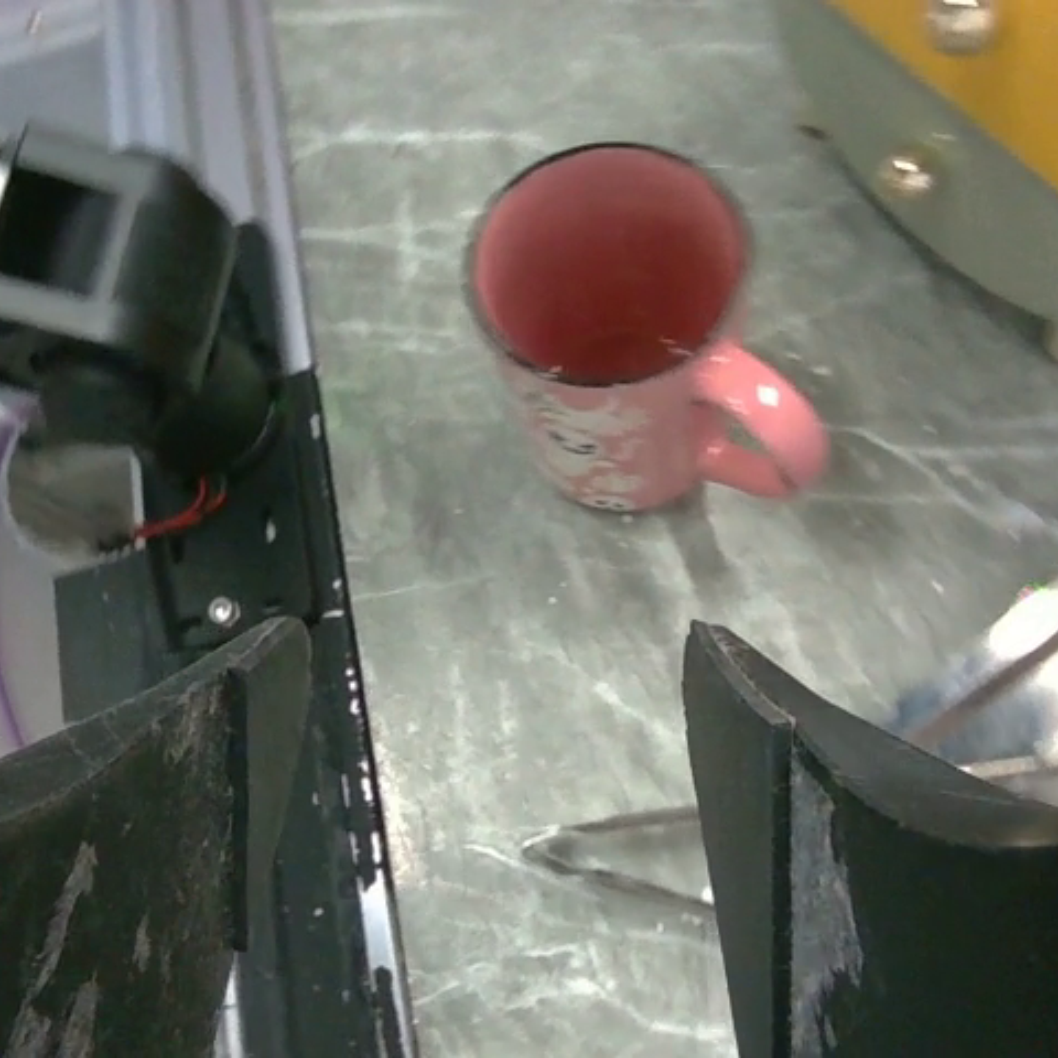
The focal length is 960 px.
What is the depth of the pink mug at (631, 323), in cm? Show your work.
Physical span ≈ 13.2 cm
Edges: (566, 153), (694, 488)
Span in the image = √((694 - 566)² + (488 - 153)²) = 359 px
Distance = focal length · physical span / span in the image = 960 · 13.2 / 359 = 35.3 cm
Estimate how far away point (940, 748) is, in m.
0.341
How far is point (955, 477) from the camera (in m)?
0.373
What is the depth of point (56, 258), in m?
0.287
